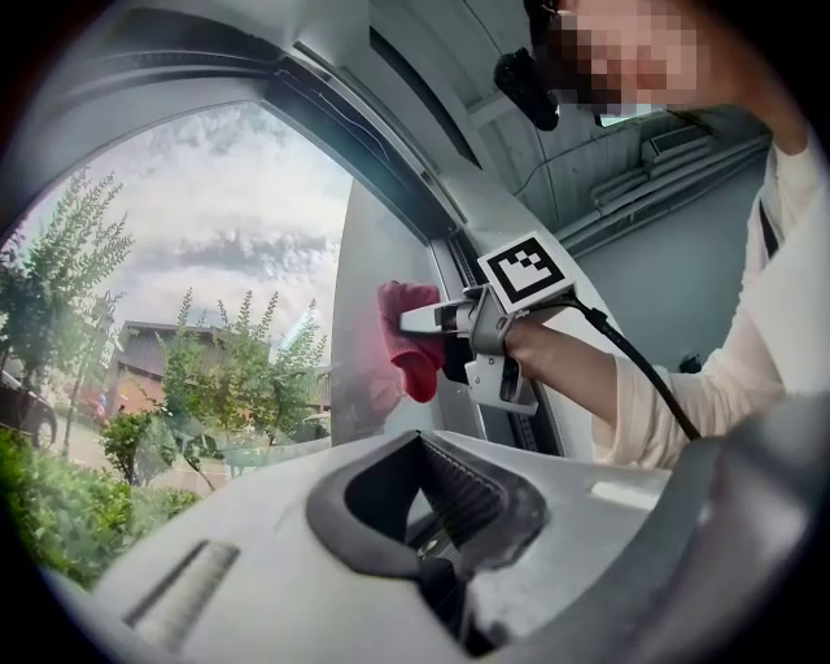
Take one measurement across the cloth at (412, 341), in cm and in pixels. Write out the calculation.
Real size: about 6.6 cm
Edges: (384, 344), (441, 339)
Apparent size = sqrt((441 - 384)^2 + (344 - 339)^2) = 57 px
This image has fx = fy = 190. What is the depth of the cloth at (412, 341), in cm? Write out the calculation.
Distance from the camera = focal length * real size / apparent size = 190 * 6.6 / 57 = 22.0 cm
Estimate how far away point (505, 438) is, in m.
0.336
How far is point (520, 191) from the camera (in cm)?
137.1
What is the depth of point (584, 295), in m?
0.378
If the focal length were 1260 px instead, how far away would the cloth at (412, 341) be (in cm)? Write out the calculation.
Distance from the camera = focal length * real size / apparent size = 1260 * 6.6 / 57 = 145.9 cm
